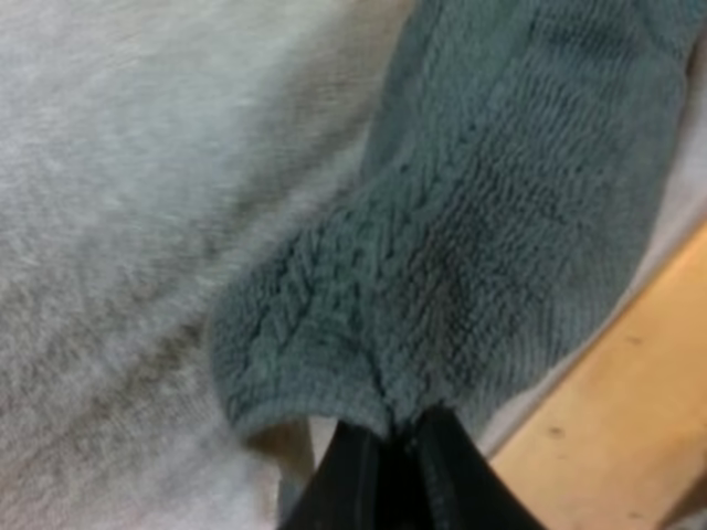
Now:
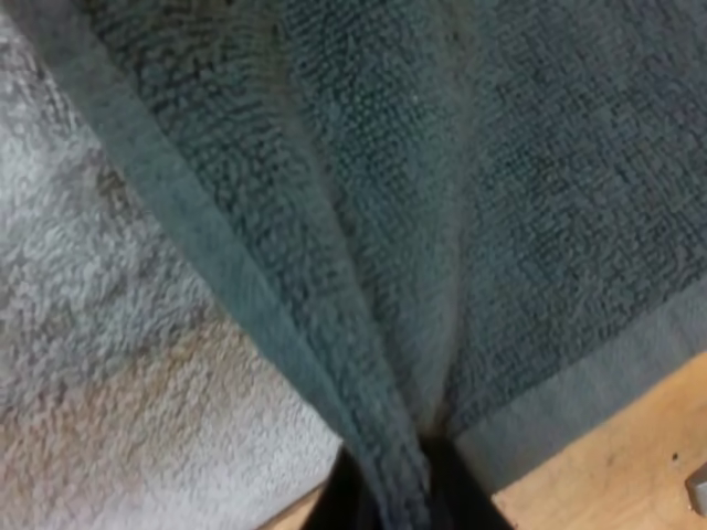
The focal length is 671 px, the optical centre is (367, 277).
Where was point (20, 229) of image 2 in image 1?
[187, 468]
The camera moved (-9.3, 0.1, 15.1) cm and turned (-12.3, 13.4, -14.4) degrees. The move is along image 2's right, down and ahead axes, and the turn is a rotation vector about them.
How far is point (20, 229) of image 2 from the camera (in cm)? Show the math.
In image 1: (187, 468)
Lens distortion: small
With the camera's turn undone = (187, 468) rotated by (12.3, -13.4, 14.4) degrees = (-14, 257)
Shift in x = -14 - 20 = -34 px
Pixels from centre = -14 - 367 = -381 px
Depth = (focal length × move right - pixels from centre × move ahead) / shift = (671 × (-9.3) - (-381) × 15.1) / (-34) = (-6240.3 - (-5753.1)) / (-34) = -487.2 / (-34) = 14.3 cm
